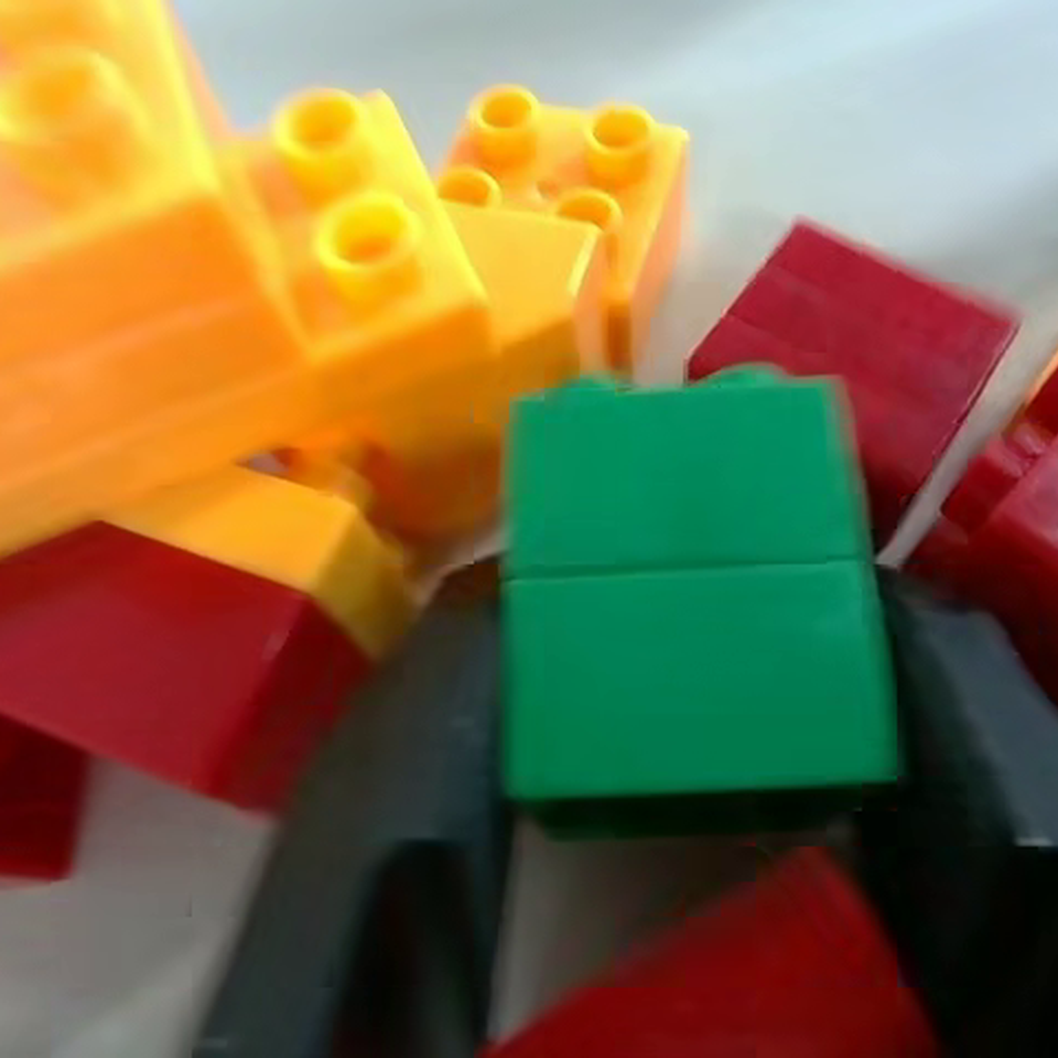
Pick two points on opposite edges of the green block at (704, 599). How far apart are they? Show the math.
True size ~ 3.3 cm
Endpoints: (500, 606), (877, 594)
Size in pixels = sqrt((877 - 500)**2 + (606 - 594)**2) = 377 px
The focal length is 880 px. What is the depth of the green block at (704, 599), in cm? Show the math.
Distance from the camera = focal length * true size / size in pixels = 880 * 3.3 / 377 = 7.7 cm
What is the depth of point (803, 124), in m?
0.15
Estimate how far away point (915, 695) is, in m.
0.07
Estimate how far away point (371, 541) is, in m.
0.08
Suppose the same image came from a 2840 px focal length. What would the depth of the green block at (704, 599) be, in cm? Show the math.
Distance from the camera = focal length * true size / size in pixels = 2840 * 3.3 / 377 = 24.9 cm
